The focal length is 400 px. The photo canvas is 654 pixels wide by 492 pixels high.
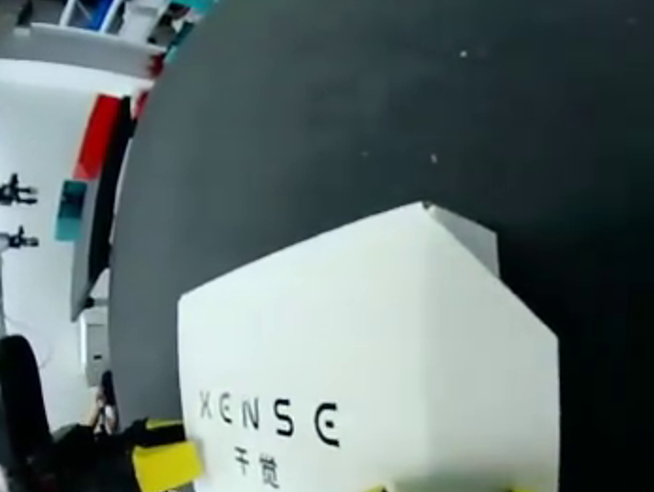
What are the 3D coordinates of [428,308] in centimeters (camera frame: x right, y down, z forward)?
(2.8, 1.7, 10.7)

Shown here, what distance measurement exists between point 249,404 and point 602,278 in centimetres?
15.2

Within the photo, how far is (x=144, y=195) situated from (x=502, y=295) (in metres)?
0.58

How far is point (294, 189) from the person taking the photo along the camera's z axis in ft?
0.78

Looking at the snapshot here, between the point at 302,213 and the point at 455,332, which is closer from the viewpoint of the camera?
the point at 455,332

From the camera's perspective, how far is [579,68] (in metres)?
0.12

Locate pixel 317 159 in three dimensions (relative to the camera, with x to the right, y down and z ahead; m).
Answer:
(-0.007, -0.050, 0.227)

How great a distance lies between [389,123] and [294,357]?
11.8 cm

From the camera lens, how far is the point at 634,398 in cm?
8.7

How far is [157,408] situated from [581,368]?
0.45 m

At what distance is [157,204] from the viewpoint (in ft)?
1.60

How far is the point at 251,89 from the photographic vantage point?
0.32 meters

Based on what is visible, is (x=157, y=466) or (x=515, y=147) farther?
(x=157, y=466)

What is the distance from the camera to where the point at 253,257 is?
0.863 feet

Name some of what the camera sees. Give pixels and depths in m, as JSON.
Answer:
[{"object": "box", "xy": [379, 368], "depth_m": 0.113}]

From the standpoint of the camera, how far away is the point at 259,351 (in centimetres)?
16.6

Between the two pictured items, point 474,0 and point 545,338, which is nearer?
point 545,338

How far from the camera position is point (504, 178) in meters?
0.14
